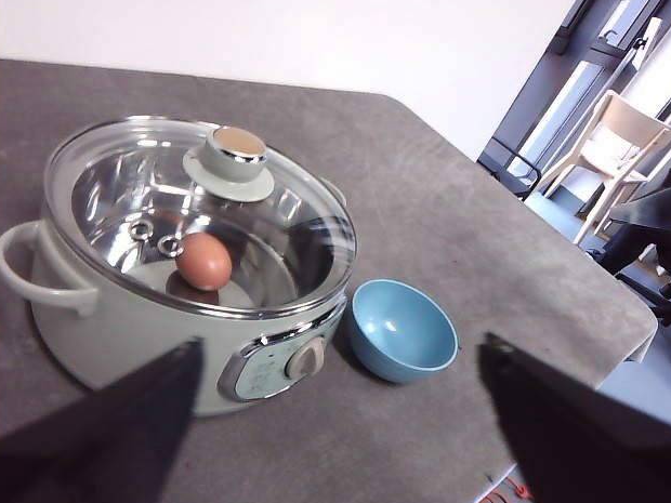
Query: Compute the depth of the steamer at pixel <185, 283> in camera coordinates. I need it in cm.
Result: 44.2cm
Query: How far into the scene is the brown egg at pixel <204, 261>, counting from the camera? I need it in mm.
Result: 425mm
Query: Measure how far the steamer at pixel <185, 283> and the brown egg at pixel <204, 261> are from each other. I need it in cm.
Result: 3.4cm
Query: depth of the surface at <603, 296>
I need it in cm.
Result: 83.0cm
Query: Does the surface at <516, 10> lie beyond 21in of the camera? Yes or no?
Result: yes
